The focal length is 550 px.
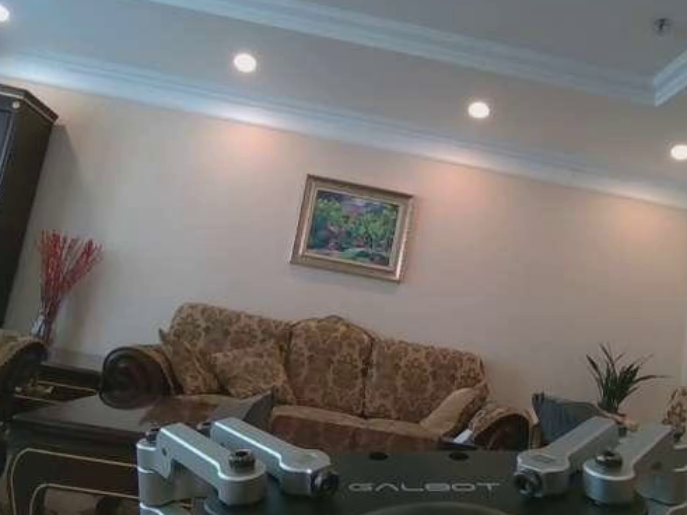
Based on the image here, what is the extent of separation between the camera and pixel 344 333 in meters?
3.572

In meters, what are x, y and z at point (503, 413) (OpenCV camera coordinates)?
(0.836, 0.820, 2.795)

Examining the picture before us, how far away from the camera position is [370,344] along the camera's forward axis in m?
3.565

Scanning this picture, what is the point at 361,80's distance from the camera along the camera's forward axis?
3492 mm

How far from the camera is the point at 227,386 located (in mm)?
3143

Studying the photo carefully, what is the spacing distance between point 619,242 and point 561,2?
2.061m

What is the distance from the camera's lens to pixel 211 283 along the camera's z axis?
12.554 ft

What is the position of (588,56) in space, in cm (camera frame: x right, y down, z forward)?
(134.6, -110.5, 295.7)

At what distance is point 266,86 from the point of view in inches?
152.16

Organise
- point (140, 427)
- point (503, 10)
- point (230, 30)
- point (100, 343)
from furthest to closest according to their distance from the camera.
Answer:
1. point (100, 343)
2. point (230, 30)
3. point (503, 10)
4. point (140, 427)

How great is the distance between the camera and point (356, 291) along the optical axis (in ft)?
12.644

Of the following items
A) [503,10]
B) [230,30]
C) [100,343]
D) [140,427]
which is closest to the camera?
[140,427]

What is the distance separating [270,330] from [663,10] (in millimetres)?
2734

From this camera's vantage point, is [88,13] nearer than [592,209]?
Yes

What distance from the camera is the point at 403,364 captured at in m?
3.466

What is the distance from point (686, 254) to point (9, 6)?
4872mm

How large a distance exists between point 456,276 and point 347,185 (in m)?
1.017

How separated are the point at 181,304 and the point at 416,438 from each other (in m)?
1.957

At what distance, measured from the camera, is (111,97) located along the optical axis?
400.4cm

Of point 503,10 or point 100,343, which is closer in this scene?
point 503,10

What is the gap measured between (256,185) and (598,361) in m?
2.767

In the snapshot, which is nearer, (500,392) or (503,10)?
(503,10)

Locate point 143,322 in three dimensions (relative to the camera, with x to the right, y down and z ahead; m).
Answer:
(-1.348, 0.443, 3.768)
